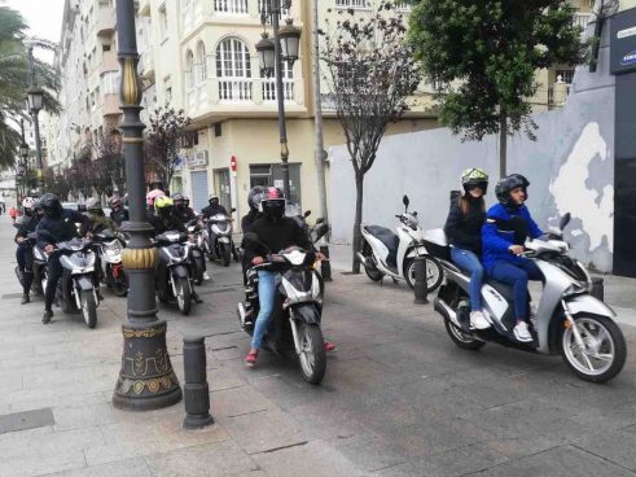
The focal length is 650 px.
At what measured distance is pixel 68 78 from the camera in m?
78.6

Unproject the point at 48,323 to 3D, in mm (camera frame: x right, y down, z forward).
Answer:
(-3672, 1156, 8878)

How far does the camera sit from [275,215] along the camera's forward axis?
633 centimetres

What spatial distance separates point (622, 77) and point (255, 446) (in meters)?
8.56

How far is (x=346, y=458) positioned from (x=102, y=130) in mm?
41827

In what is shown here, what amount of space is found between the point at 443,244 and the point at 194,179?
2554 centimetres

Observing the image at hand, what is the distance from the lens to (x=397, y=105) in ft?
39.4

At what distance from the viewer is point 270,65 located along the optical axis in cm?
1362

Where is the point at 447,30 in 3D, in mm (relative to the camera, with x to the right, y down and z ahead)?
(1842, -2959, 9343)

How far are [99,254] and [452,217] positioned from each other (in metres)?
6.51

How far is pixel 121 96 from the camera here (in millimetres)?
5142

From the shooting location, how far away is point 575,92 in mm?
10966

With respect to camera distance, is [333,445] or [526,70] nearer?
[333,445]

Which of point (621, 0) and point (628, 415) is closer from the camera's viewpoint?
point (628, 415)

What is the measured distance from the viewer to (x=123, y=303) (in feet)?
33.7

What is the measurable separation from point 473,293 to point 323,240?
13.5 metres

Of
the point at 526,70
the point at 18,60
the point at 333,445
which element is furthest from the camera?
the point at 18,60

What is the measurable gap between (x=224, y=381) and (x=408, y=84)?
7.70m

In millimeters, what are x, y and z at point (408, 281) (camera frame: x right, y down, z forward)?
(1434, 687, 10385)

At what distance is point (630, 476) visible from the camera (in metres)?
3.79

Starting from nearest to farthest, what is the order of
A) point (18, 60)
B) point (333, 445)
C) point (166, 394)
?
point (333, 445) < point (166, 394) < point (18, 60)

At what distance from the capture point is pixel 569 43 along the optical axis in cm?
956

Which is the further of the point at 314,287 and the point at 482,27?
the point at 482,27
